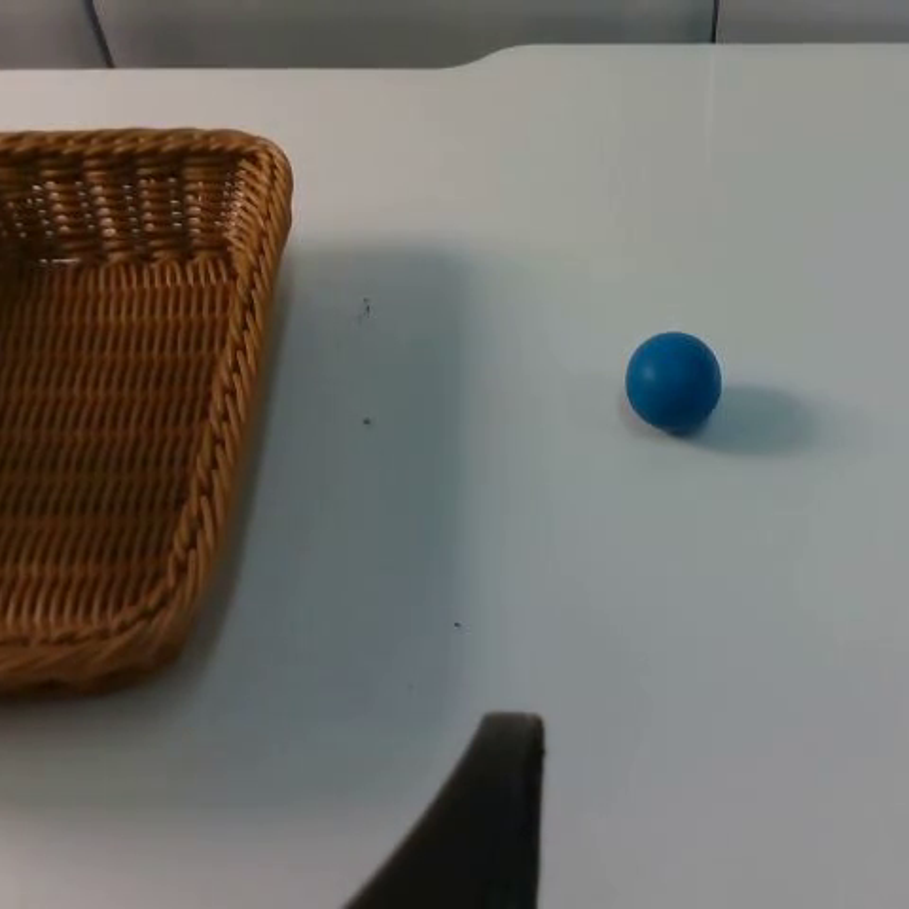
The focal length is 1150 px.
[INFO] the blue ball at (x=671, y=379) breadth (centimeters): 4.3
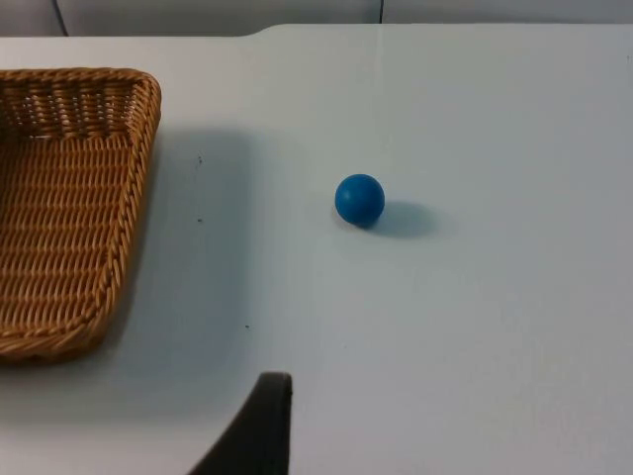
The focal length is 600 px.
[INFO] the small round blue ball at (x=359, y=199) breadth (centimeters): 4.4
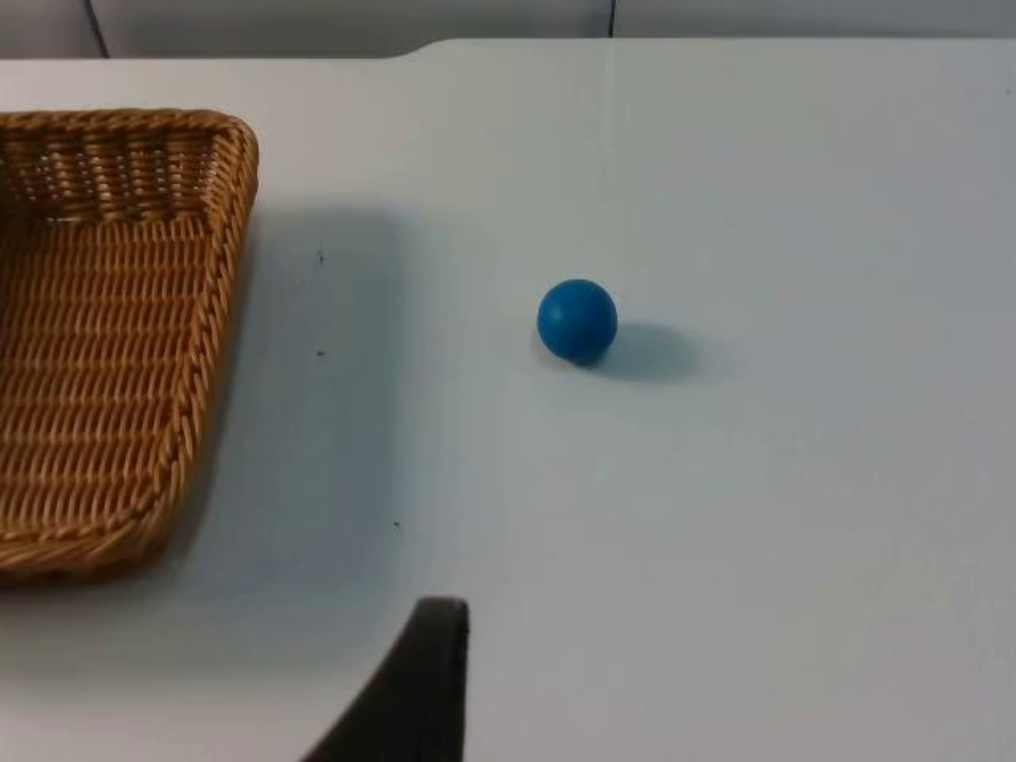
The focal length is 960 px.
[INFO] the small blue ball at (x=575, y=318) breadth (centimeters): 4.4
